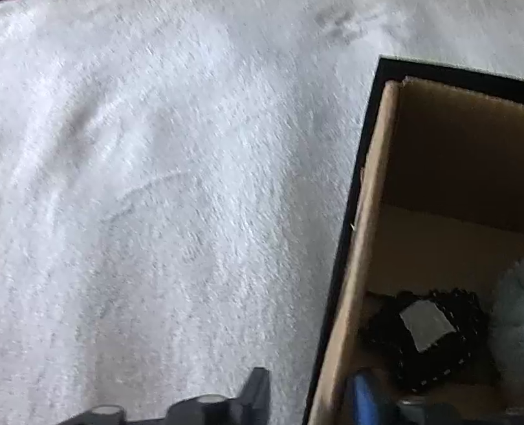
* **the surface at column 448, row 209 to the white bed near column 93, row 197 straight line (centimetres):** 24.2
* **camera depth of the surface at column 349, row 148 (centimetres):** 33.9
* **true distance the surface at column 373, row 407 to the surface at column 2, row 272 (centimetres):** 29.8
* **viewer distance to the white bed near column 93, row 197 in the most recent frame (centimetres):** 33.7
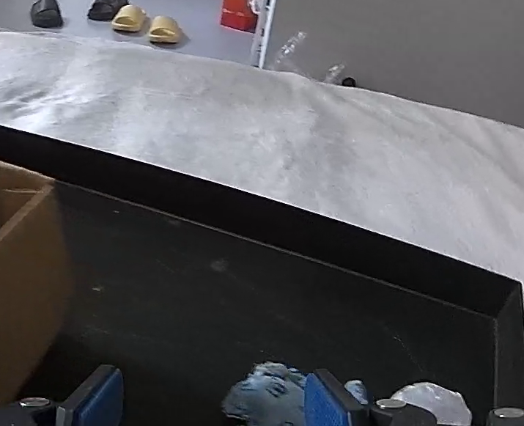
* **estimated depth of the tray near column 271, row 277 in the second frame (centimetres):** 32.6
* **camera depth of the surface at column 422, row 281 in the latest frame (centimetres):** 32.9
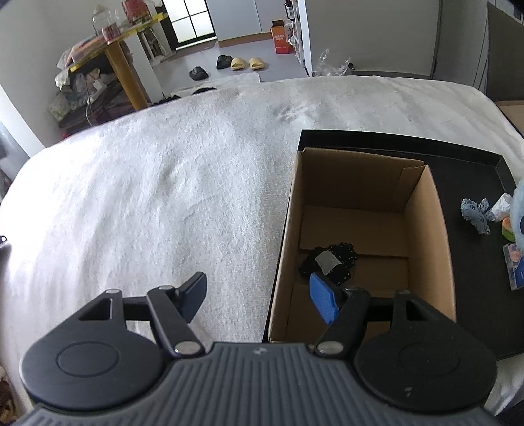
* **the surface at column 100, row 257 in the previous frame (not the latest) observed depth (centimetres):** 31.5
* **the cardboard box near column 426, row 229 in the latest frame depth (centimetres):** 20.7
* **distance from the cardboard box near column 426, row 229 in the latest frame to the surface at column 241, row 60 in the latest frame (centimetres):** 187.4
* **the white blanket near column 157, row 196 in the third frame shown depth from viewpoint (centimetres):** 40.2
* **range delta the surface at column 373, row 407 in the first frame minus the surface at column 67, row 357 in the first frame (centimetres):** -16.3
